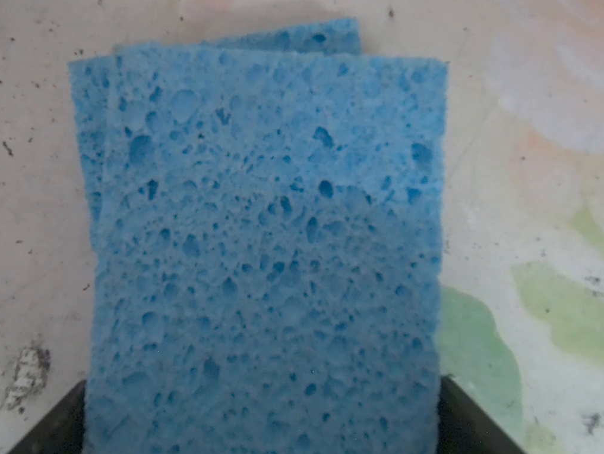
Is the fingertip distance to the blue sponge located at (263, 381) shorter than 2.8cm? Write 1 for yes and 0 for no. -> 1
